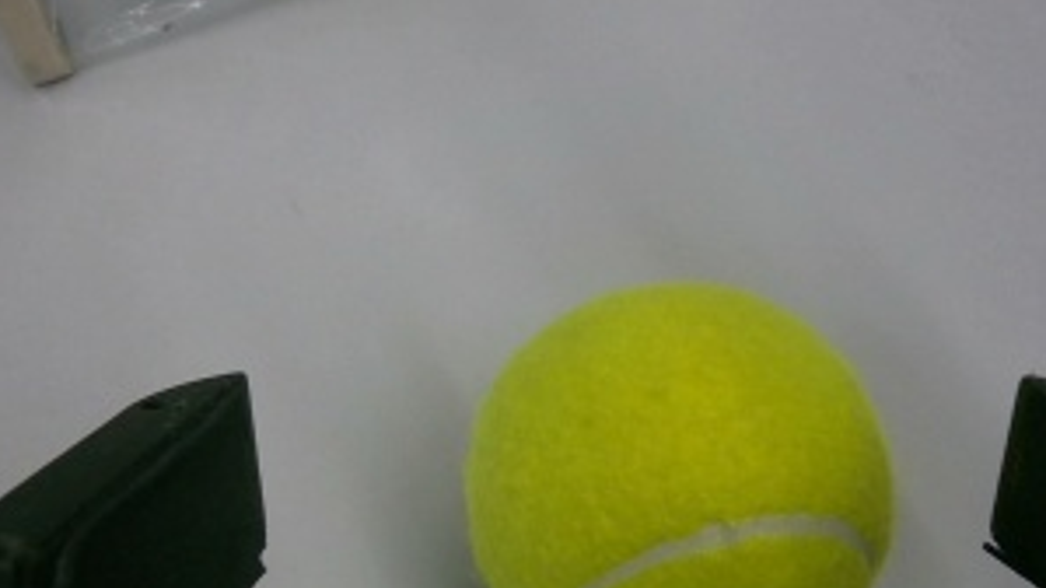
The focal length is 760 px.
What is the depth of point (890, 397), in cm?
16.5
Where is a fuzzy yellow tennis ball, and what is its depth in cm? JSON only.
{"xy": [680, 481], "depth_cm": 9.2}
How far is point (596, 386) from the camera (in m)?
0.101
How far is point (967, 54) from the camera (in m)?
0.199
